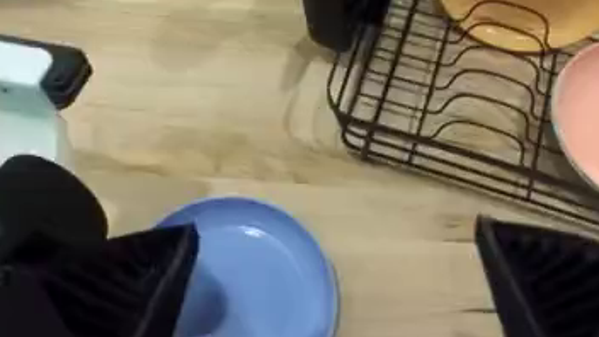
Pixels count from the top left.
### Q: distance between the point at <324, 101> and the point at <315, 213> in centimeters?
Around 11.4 cm

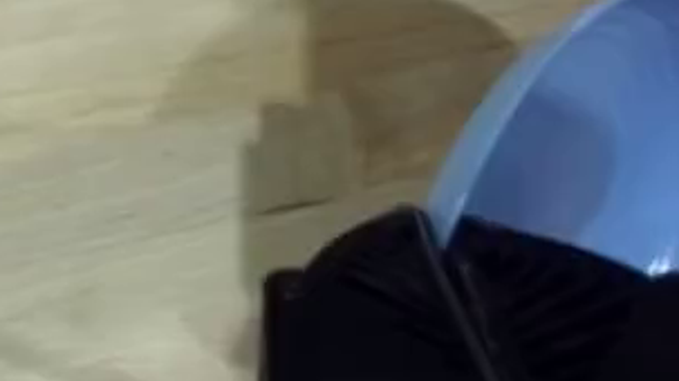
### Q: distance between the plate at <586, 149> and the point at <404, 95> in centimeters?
Around 12.4 cm

